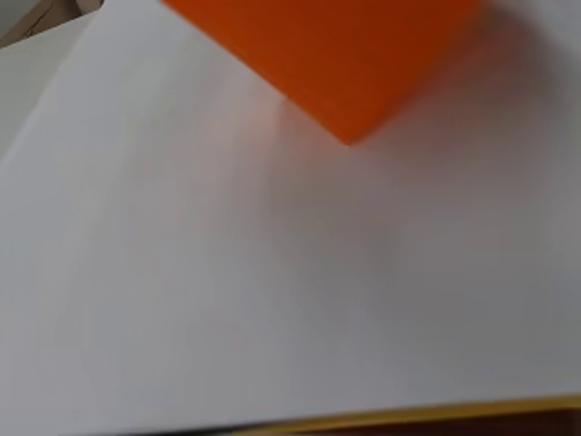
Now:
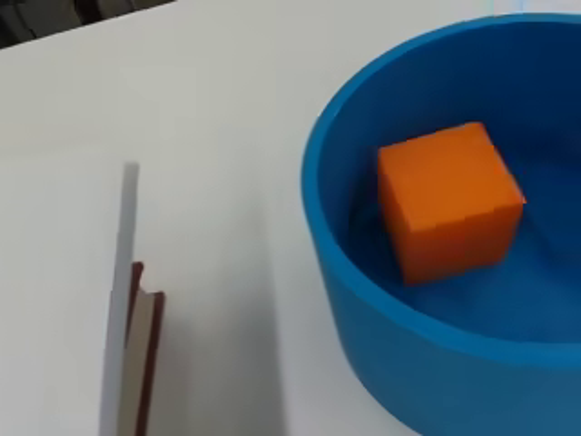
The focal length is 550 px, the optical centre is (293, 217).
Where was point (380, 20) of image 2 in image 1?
out of view
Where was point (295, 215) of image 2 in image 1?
out of view
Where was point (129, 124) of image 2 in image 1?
out of view
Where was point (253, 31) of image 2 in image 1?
out of view
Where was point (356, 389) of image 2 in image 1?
out of view
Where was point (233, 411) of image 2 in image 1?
out of view
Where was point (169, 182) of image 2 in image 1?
out of view
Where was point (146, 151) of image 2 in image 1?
out of view
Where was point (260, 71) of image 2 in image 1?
out of view
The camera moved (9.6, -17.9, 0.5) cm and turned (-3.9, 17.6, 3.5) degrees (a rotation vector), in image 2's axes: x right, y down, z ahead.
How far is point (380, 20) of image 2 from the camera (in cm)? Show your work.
In image 1: out of view, so can't triangulate
Estimated depth ≈ 44.0 cm
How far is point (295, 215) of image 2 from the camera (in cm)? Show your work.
In image 1: out of view, so can't triangulate
Estimated depth ≈ 34.1 cm
